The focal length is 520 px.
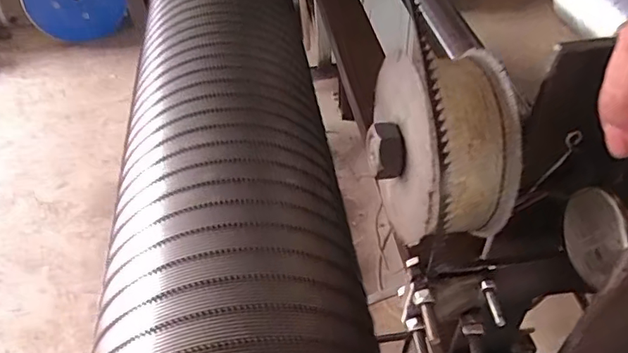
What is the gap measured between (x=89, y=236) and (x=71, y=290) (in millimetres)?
197

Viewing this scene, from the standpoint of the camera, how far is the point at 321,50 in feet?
5.728

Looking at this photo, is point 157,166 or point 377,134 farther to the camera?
point 157,166

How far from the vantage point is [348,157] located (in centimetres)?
175.6

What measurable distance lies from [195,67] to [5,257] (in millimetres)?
1278

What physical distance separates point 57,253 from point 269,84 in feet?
4.034

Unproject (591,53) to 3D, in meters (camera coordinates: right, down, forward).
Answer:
(0.109, -0.049, 0.205)

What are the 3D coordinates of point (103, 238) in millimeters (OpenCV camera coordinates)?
(-633, 185, 1569)

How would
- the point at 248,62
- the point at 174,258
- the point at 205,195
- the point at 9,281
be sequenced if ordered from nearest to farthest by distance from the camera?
the point at 174,258 < the point at 205,195 < the point at 248,62 < the point at 9,281

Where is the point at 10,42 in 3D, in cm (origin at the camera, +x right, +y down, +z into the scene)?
(-132.1, -58.3, 226.7)

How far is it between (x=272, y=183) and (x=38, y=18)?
6.910 ft

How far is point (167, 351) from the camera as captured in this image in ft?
1.144

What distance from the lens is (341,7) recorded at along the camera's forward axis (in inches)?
63.24

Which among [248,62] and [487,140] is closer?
[487,140]

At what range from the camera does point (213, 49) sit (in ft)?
1.954

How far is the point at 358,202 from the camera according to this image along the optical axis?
5.407ft

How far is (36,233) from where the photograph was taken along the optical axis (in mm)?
1567

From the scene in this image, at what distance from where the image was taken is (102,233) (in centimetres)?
157.8

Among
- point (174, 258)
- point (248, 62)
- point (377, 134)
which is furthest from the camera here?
point (248, 62)

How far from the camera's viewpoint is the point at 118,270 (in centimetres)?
42.4

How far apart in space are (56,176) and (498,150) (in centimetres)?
178.7

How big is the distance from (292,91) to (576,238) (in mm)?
411
